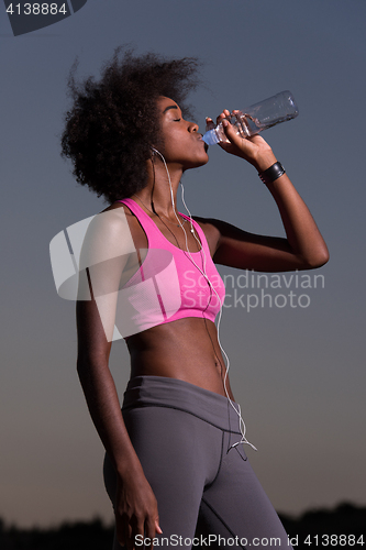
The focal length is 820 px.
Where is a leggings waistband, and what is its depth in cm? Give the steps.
Pixel: (183, 400)
Opposite edges: (128, 385), (237, 415)
Span in the image = √((237 - 128)² + (415 - 385)²) = 113 px
Physical span ≈ 25.2 cm
Distance = focal length × physical span / span in the image = 820 × 25.2 / 113 = 182.9 cm
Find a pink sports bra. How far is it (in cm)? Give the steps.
Pixel: (168, 282)
Opposite edges: (126, 337), (196, 222)
Span in the image = √((196 - 126)² + (337 - 222)²) = 135 px
Physical span ≈ 31.0 cm
Distance = focal length × physical span / span in the image = 820 × 31.0 / 135 = 188.3 cm
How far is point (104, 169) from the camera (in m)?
2.148
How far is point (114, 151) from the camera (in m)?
2.146
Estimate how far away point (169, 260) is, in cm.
192.9
